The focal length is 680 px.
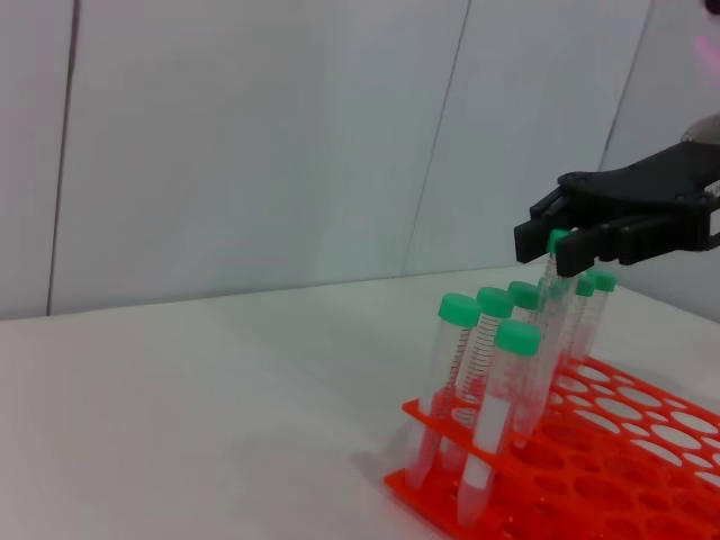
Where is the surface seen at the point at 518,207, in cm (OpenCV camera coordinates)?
(21.7, -8.6, 90.3)

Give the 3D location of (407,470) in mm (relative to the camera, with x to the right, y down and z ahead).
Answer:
(30, 110, 381)

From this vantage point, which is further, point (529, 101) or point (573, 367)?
point (529, 101)

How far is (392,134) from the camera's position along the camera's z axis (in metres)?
0.69

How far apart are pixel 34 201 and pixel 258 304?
0.21 metres

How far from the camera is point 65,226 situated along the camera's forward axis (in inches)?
19.79

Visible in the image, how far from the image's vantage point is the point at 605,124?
3.186 feet

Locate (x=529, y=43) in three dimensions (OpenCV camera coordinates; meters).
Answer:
(0.199, -0.260, 0.781)

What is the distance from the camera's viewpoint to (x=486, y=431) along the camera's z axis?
34.0 centimetres

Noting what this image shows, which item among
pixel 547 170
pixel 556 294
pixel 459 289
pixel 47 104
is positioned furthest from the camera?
pixel 547 170

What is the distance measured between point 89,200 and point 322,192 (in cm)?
22.4

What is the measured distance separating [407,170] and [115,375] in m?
0.39

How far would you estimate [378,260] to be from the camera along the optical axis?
75.2 centimetres

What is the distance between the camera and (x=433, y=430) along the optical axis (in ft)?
1.19

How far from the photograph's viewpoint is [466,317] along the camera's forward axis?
34.5 cm

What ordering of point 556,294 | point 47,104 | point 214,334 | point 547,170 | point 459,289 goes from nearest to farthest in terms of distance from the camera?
point 556,294 → point 47,104 → point 214,334 → point 459,289 → point 547,170

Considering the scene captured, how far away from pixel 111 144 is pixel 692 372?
582 millimetres

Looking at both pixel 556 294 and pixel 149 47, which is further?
pixel 149 47

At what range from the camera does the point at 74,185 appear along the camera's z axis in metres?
0.49

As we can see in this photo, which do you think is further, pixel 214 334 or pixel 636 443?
pixel 214 334

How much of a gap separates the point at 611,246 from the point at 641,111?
697mm

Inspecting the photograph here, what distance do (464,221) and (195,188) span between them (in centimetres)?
37.8

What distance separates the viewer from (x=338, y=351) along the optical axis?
0.56 meters
